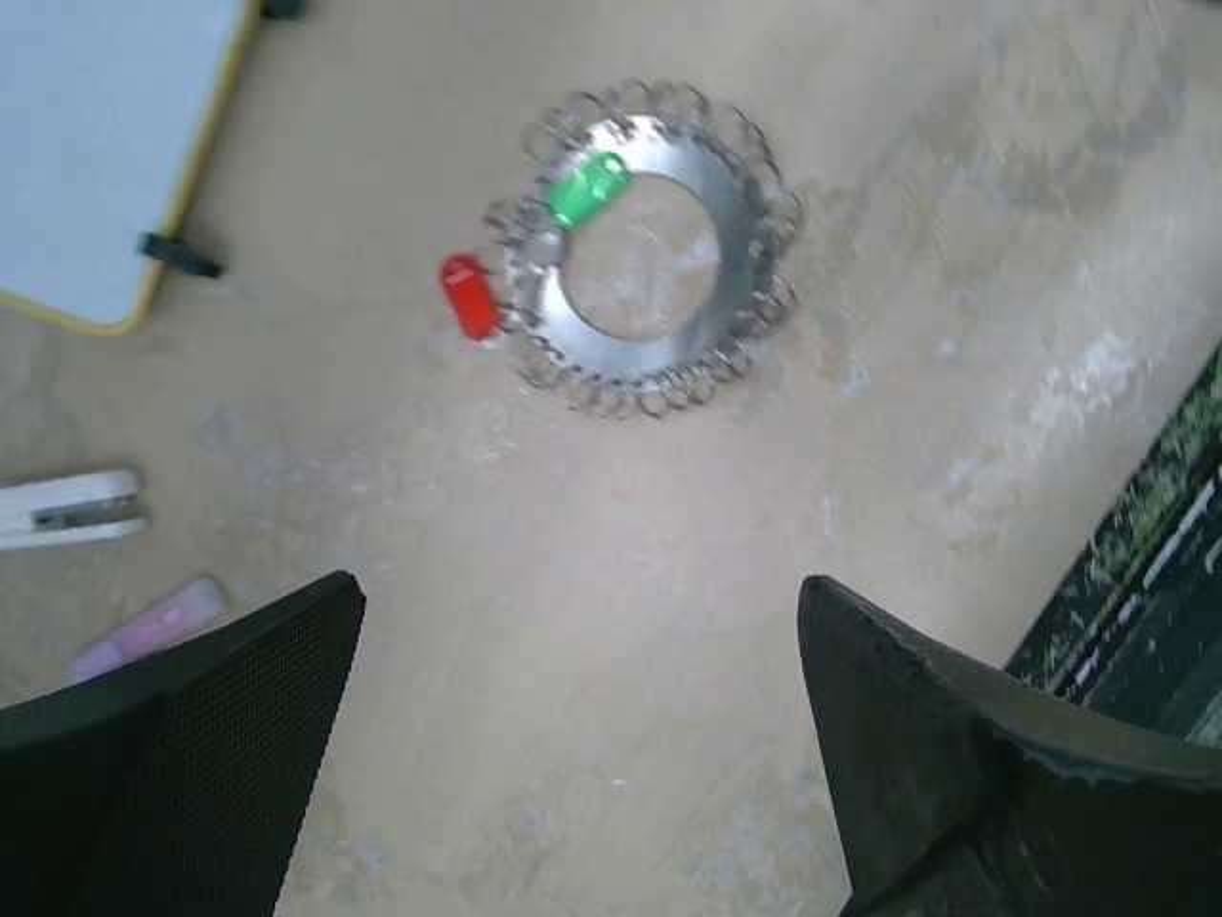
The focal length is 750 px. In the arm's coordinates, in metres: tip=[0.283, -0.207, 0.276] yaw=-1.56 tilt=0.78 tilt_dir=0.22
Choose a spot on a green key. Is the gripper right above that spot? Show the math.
Green key: at (600, 176)
Going straight down, the gripper lands at: (700, 478)
Error right in the image ~ -0.050 m
Error up in the image ~ 0.158 m
Image right, in the arm's axes = (cos(yaw), sin(yaw)) = (cos(-1.56), sin(-1.56)) = (0.011, -1.000)
Image up, in the arm's axes = (-sin(yaw), cos(yaw)) = (1.000, 0.011)
Move = error right * image right + error up * image up = -0.050 * (0.011, -1.000) + 0.158 * (1.000, 0.011) = (0.157, 0.052) m
Target = tip + move = (0.283, -0.207) + (0.157, 0.052) = (0.440, -0.155) m
Distance to move = sqrt(0.157**2 + 0.052**2) = 0.165 m
Lined up (within 0.02 m)? 0.165 >= 0.02, so no
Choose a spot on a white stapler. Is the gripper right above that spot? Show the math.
White stapler: at (86, 507)
Going straight down, the gripper lands at: (700, 478)
Error right in the image ~ -0.368 m
Error up in the image ~ -0.021 m
Image right, in the arm's axes = (cos(yaw), sin(yaw)) = (cos(-1.56), sin(-1.56)) = (0.011, -1.000)
Image up, in the arm's axes = (-sin(yaw), cos(yaw)) = (1.000, 0.011)
Move = error right * image right + error up * image up = -0.368 * (0.011, -1.000) + (-0.021) * (1.000, 0.011) = (-0.025, 0.368) m
Target = tip + move = (0.283, -0.207) + (-0.025, 0.368) = (0.258, 0.161) m
Distance to move = sqrt((-0.025)**2 + 0.368**2) = 0.369 m
Lined up (within 0.02 m)? 0.369 >= 0.02, so no
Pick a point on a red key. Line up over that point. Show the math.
Red key: at (472, 304)
Going straight down, the gripper lands at: (700, 478)
Error right in the image ~ -0.122 m
Error up in the image ~ 0.093 m
Image right, in the arm's axes = (cos(yaw), sin(yaw)) = (cos(-1.56), sin(-1.56)) = (0.011, -1.000)
Image up, in the arm's axes = (-sin(yaw), cos(yaw)) = (1.000, 0.011)
Move = error right * image right + error up * image up = -0.122 * (0.011, -1.000) + 0.093 * (1.000, 0.011) = (0.092, 0.123) m
Target = tip + move = (0.283, -0.207) + (0.092, 0.123) = (0.375, -0.084) m
Distance to move = sqrt(0.092**2 + 0.123**2) = 0.154 m
Lined up to begin with (within 0.02 m)? 0.154 >= 0.02, so no
